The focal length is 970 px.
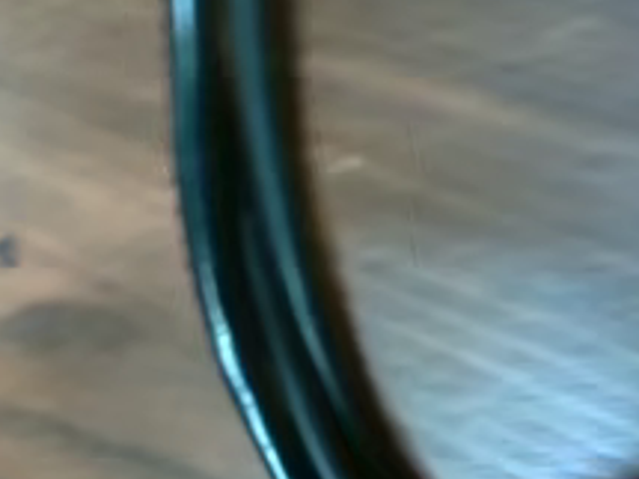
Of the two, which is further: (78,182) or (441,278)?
(78,182)

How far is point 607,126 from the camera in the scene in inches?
3.34

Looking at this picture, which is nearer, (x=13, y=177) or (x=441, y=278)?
(x=441, y=278)

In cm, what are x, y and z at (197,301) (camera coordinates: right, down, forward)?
(-1.4, 0.7, 11.0)

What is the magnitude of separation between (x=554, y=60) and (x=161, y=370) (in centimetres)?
6.1

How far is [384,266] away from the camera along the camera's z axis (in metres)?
0.099

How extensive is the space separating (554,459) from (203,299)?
39 millimetres

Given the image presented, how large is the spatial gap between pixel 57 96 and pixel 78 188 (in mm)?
12

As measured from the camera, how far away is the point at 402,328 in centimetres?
10.1

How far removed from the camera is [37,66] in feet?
0.374

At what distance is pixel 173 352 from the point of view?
0.386 ft

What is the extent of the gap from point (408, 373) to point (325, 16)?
37mm

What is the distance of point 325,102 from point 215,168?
0.58 inches

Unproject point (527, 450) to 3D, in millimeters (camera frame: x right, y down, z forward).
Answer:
(19, 20, 98)

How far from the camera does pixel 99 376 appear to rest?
0.414ft

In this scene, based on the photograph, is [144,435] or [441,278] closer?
[441,278]

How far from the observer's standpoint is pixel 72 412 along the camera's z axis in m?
0.131

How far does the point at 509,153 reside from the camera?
0.089 meters

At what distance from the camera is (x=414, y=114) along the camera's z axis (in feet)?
0.303

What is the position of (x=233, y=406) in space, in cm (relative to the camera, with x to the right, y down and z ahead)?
(-1.0, 2.0, 11.5)

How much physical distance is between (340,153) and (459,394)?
2.6 centimetres
